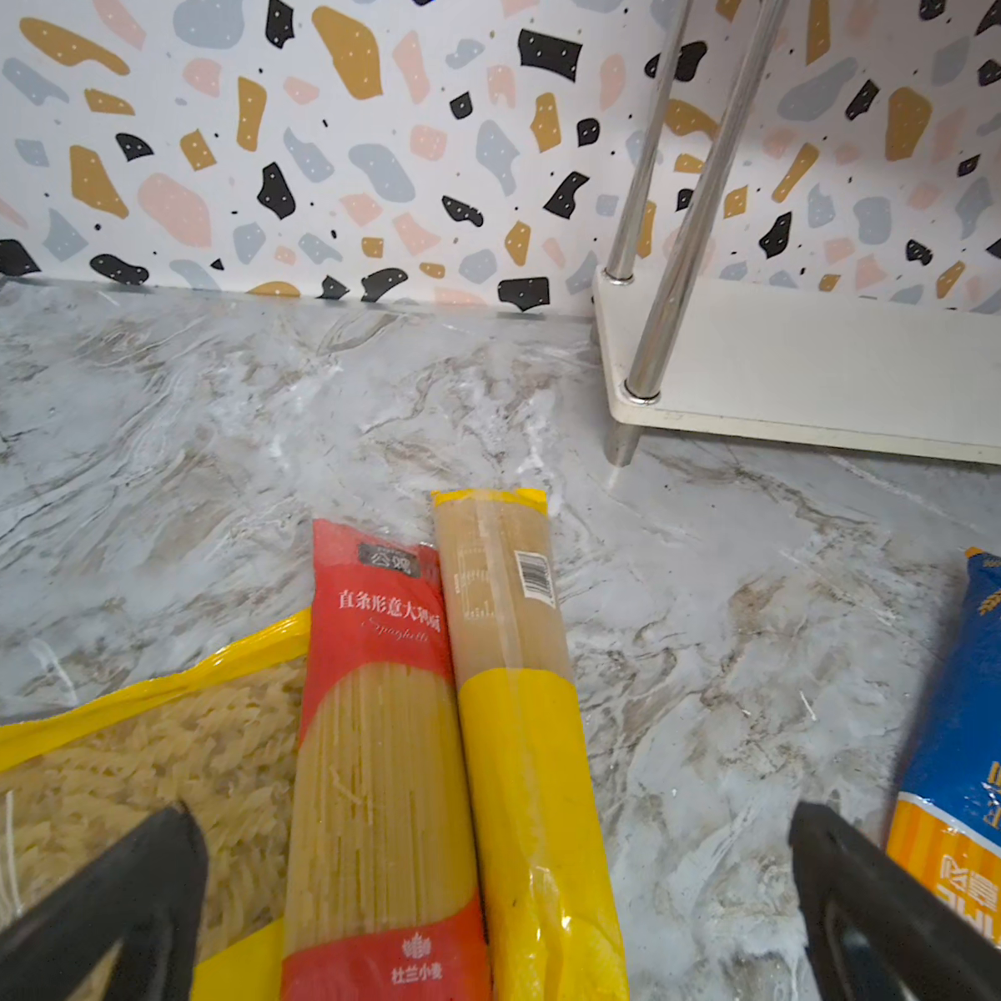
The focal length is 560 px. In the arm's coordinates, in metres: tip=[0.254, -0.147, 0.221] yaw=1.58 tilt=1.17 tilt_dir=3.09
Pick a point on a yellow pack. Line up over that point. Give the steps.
Yellow pack: pixel (521, 649)
Going straight down, the gripper lands at: (448, 957)
Error right in the picture ≈ 0.032 m
Error up in the picture ≈ 0.128 m
Picture right, in the arm's axes = (cos(yaw), sin(yaw)) = (cos(1.58), sin(1.58)) = (-0.009, 1.000)
Picture up, in the arm's axes = (-sin(yaw), cos(yaw)) = (-1.000, -0.009)
Move = error right · picture right + error up · picture up = 0.032 · (-0.009, 1.000) + 0.128 · (-1.000, -0.009) = (-0.128, 0.031) m
New position = tip + move = (0.254, -0.147) + (-0.128, 0.031) = (0.126, -0.116) m
Length of the move = √((-0.128)² + 0.031²) = 0.132 m
Lined up before moving (within 0.02 m)? 0.132 ≥ 0.02, so no
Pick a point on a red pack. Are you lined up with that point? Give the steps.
Red pack: pixel (377, 736)
Going straight down, the gripper lands at: (448, 957)
Error right in the picture ≈ -0.037 m
Error up in the picture ≈ 0.078 m
Picture right, in the arm's axes = (cos(yaw), sin(yaw)) = (cos(1.58), sin(1.58)) = (-0.009, 1.000)
Picture up, in the arm's axes = (-sin(yaw), cos(yaw)) = (-1.000, -0.009)
Move = error right · picture right + error up · picture up = -0.037 · (-0.009, 1.000) + 0.078 · (-1.000, -0.009) = (-0.078, -0.038) m
New position = tip + move = (0.254, -0.147) + (-0.078, -0.038) = (0.176, -0.185) m
Length of the move = √((-0.078)² + (-0.038)²) = 0.087 m
Lined up (within 0.02 m)? 0.087 ≥ 0.02, so no
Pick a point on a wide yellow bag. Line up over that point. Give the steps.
Wide yellow bag: pixel (139, 762)
Going straight down, the gripper lands at: (448, 957)
Error right in the picture ≈ -0.141 m
Error up in the picture ≈ 0.069 m
Picture right, in the arm's axes = (cos(yaw), sin(yaw)) = (cos(1.58), sin(1.58)) = (-0.009, 1.000)
Picture up, in the arm's axes = (-sin(yaw), cos(yaw)) = (-1.000, -0.009)
Move = error right · picture right + error up · picture up = -0.141 · (-0.009, 1.000) + 0.069 · (-1.000, -0.009) = (-0.068, -0.142) m
New position = tip + move = (0.254, -0.147) + (-0.068, -0.142) = (0.186, -0.289) m
Length of the move = √((-0.068)² + (-0.142)²) = 0.157 m
Lined up before moving (within 0.02 m)? 0.157 ≥ 0.02, so no
